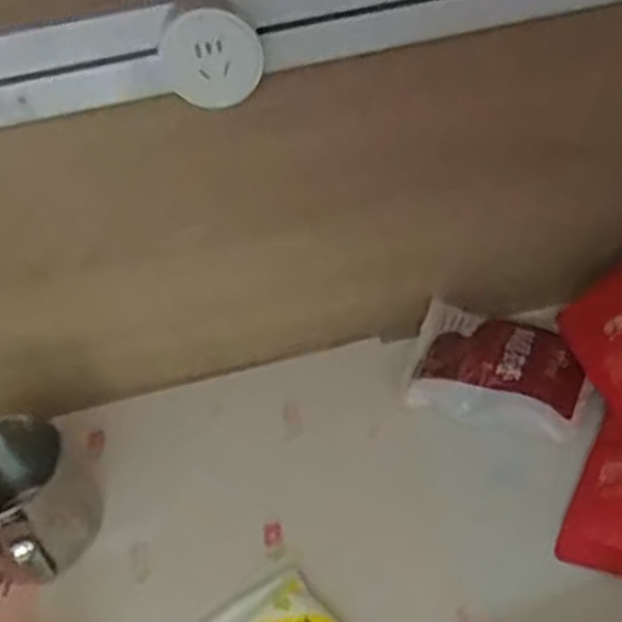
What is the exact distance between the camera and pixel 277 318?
72.8 cm

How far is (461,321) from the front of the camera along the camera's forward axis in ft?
2.294

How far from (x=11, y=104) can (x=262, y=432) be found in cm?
27.8

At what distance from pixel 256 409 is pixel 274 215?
15.0cm

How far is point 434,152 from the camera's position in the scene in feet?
2.169

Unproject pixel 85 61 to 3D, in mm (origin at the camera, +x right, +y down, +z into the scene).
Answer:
(-132, -148, 551)

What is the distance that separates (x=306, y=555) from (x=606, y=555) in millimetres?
204

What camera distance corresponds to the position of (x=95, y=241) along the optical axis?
656 millimetres

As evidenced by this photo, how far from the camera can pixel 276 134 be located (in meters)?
0.616

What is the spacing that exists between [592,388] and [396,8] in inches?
11.95

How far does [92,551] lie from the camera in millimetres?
629

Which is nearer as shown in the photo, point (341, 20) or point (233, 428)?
point (341, 20)

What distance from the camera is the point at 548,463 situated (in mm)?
601

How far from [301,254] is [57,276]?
182 mm

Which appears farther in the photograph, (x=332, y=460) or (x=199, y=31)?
(x=332, y=460)

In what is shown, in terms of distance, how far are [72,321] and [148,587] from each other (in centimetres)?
21.7

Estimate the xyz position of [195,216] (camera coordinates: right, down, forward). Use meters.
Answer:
(-0.082, -0.067, 0.652)

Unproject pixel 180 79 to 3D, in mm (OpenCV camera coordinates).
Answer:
(-76, -137, 542)

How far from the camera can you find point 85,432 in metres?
0.710

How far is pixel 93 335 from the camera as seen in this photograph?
70.2 cm
